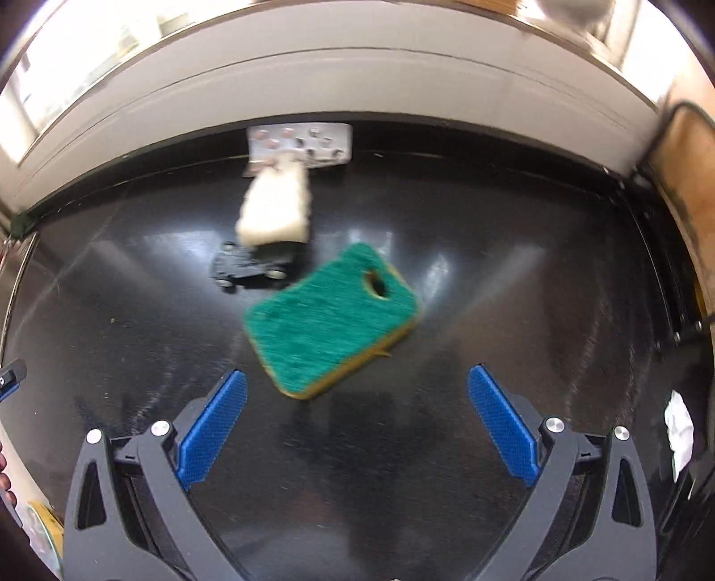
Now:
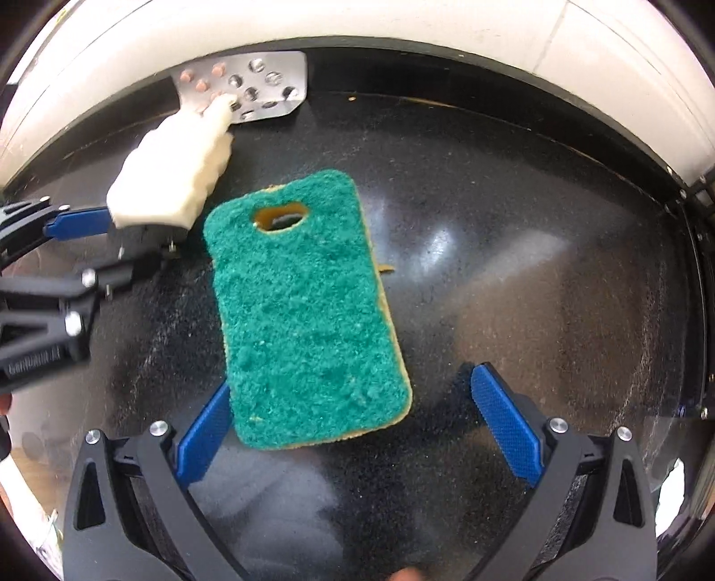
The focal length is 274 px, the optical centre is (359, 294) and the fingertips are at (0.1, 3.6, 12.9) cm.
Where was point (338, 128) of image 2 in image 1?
[369, 177]
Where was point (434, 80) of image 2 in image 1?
[431, 139]
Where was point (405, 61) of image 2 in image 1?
[412, 129]
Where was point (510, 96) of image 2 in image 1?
[481, 145]
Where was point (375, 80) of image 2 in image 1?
[393, 141]
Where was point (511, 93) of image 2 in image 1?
[481, 143]
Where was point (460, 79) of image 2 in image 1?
[448, 138]
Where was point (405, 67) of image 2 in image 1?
[412, 132]
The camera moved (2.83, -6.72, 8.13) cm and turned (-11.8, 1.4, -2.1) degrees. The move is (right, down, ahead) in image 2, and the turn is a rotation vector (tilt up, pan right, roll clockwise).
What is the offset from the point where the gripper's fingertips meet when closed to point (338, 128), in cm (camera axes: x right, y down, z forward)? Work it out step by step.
In image 1: (369, 177)
Lens distortion: too large to triangulate
Depth by eye: about 15.4 cm
Right of the camera: about -1.4 cm
Down from the camera: about -10.7 cm
Offset = (right, down, depth) - fingertips = (-1.4, -10.7, 15.4) - (0.1, 3.6, 12.9) = (-1.5, -14.3, 2.5) cm
Would closing now pinch that exact spot? no
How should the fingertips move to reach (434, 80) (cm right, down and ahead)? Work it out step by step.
In image 1: (431, 139)
Lens distortion: too large to triangulate
Depth by eye: about 13.8 cm
Right of the camera: about 5.0 cm
Down from the camera: about -14.4 cm
Offset = (right, down, depth) - fingertips = (5.0, -14.4, 13.8) - (0.1, 3.6, 12.9) = (4.9, -18.0, 0.9) cm
Would closing now pinch that exact spot? no
